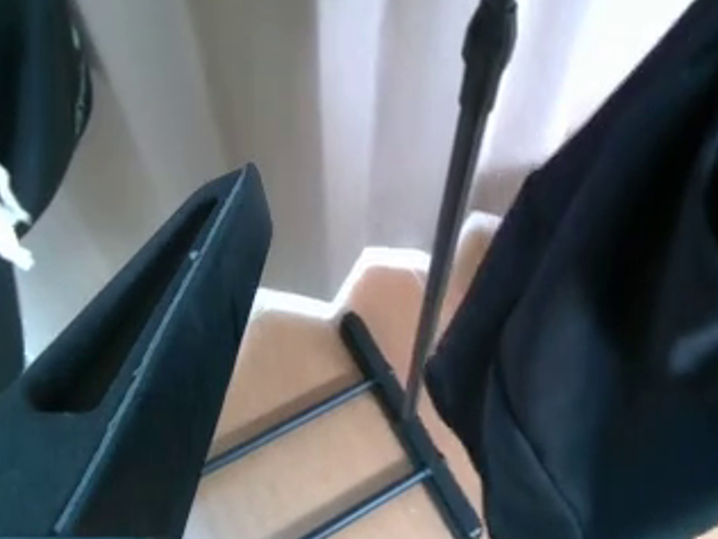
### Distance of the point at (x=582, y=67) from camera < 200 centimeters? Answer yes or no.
yes

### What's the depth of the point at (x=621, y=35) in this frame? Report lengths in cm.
roughly 91.9 centimeters

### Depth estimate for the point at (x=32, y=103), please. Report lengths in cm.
roughly 43.7 centimeters

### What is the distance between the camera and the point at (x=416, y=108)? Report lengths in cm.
roughly 97.4 centimeters

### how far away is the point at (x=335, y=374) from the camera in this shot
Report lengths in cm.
roughly 123.0 centimeters

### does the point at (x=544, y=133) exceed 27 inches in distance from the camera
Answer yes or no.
yes

